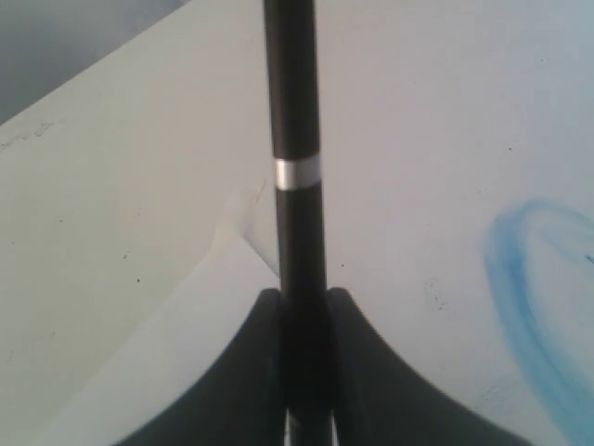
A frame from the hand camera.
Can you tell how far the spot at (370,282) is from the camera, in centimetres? Approx. 25.7 centimetres
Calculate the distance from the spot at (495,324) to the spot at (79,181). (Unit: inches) Approx. 12.6 inches
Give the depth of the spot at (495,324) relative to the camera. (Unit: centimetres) Approx. 22.8 centimetres
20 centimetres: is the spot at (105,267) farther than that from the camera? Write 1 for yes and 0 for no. 1
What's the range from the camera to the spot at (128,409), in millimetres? Approx. 292 millimetres
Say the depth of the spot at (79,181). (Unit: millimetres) Approx. 374 millimetres
